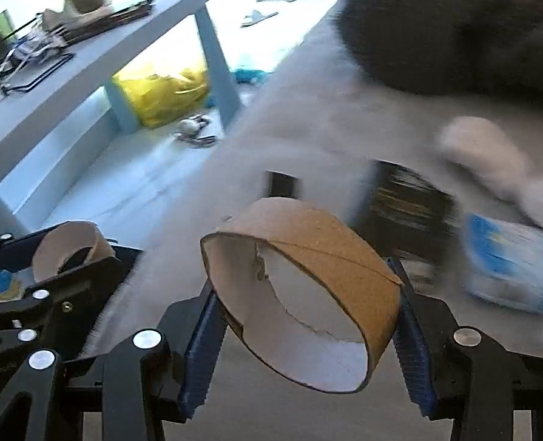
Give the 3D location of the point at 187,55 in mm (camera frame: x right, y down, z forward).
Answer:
(-320, -591, 1247)

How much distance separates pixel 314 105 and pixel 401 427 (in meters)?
0.255

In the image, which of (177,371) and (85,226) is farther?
(85,226)

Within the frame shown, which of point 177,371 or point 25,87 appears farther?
point 25,87

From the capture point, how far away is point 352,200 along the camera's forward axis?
0.733 feet

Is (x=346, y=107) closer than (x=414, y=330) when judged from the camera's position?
No

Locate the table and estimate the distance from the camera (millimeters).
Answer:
[76,101], 515 millimeters

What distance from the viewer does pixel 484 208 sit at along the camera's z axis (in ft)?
0.673

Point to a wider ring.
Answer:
(305, 294)

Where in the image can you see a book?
(401, 219)

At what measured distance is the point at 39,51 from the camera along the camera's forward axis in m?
0.607

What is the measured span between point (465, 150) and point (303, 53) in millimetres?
259

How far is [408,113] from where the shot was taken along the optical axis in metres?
0.281

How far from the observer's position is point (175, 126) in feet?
3.908

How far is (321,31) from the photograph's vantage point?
0.444 m

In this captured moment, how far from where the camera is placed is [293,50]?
43.7 centimetres

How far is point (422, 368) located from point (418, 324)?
1.2 centimetres

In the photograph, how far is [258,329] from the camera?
11.5 centimetres

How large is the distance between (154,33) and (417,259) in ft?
2.200

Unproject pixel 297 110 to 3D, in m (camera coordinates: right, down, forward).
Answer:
(0.022, -0.094, 0.308)
